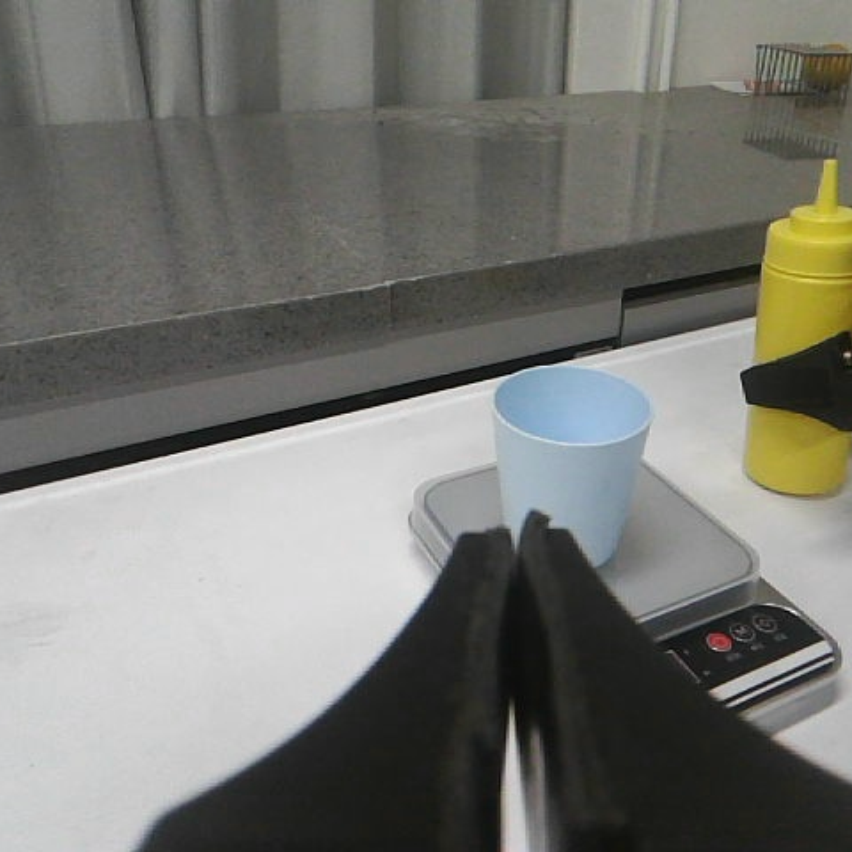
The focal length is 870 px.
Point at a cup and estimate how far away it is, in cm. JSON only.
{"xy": [572, 425], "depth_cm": 44.9}
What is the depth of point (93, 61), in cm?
101.4
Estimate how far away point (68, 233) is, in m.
0.670
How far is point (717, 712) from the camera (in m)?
0.074
